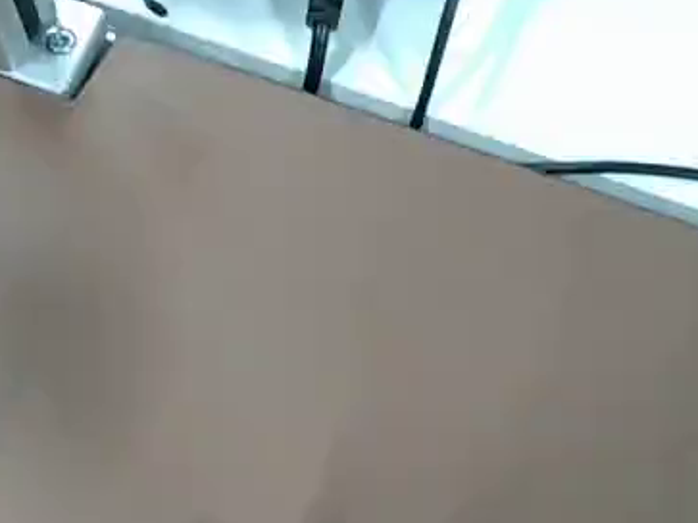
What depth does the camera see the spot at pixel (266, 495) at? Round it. It's about 23 centimeters away.
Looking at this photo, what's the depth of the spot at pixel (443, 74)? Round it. It's 30 centimeters away.
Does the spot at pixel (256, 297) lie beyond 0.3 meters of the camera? No
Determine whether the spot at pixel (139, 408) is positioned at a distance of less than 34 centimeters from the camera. Yes
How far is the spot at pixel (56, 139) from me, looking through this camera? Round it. That's 26 centimeters.
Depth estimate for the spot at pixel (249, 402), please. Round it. The spot at pixel (249, 402) sits about 24 centimeters away.
